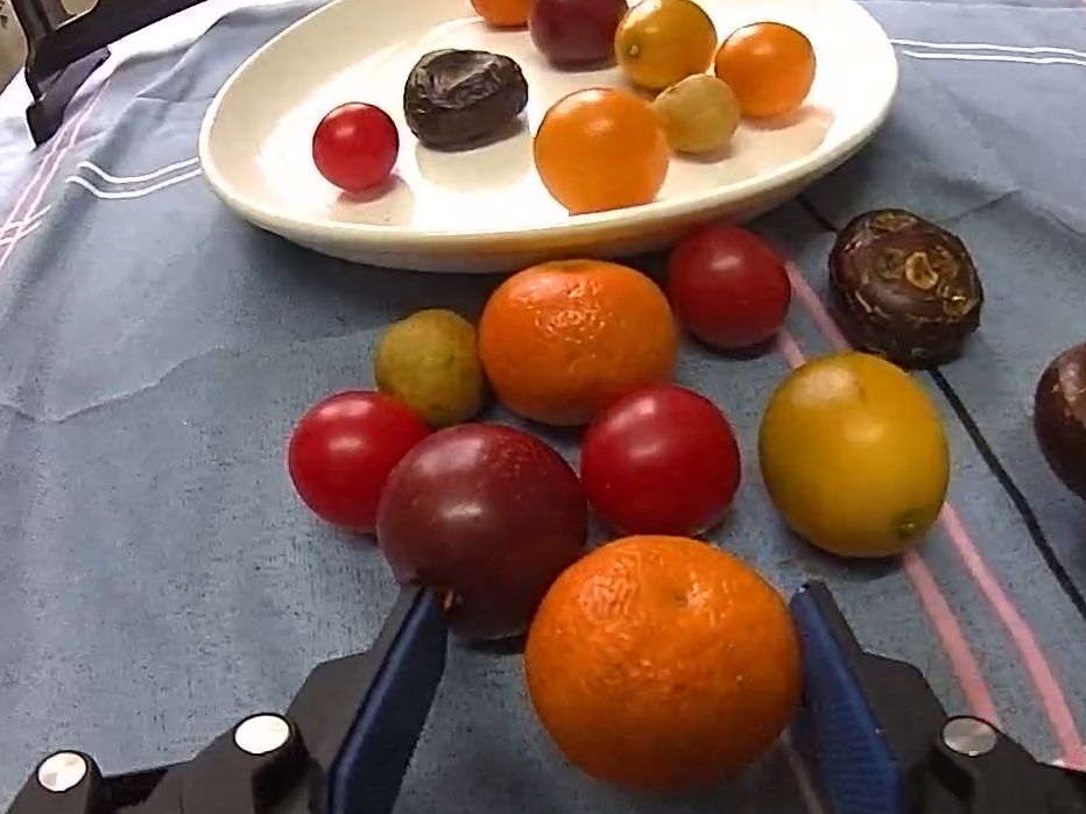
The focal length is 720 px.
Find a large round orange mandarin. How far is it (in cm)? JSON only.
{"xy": [660, 643], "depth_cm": 9.7}
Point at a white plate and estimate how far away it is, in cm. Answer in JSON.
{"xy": [485, 197], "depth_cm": 21.5}
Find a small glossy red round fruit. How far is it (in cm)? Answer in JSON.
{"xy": [348, 444], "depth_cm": 13.3}
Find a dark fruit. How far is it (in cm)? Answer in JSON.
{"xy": [485, 517], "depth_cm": 11.3}
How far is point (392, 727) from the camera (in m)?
0.086
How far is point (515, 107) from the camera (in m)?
0.230
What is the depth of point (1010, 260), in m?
0.191
